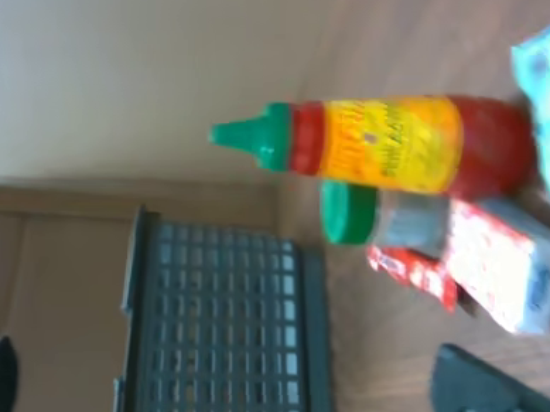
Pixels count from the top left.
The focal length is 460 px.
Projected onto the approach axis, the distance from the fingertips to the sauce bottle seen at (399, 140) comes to 17.0 cm.
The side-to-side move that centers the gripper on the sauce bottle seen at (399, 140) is 9.5 cm right.
